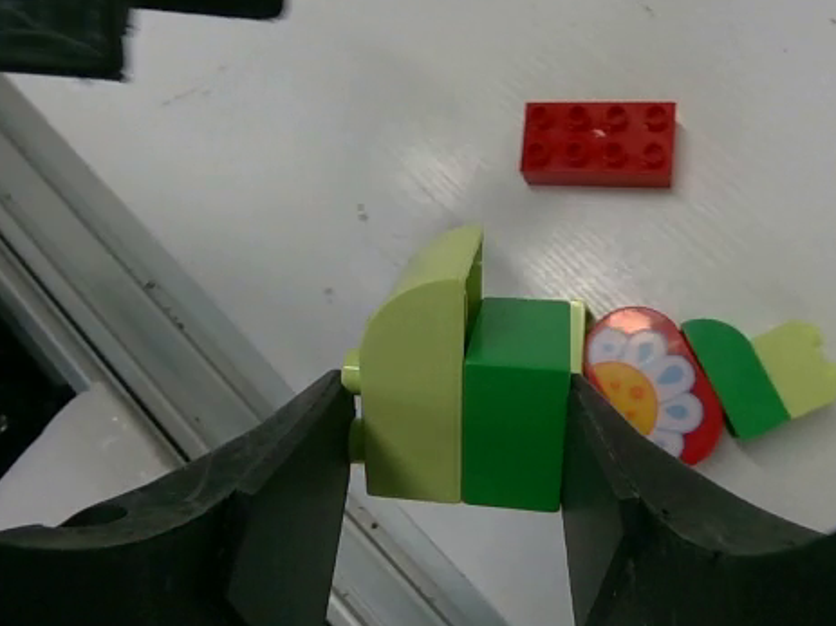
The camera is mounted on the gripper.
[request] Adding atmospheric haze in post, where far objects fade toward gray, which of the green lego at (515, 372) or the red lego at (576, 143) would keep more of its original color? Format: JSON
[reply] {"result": "the green lego"}
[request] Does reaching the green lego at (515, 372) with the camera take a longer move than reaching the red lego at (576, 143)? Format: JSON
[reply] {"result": "no"}
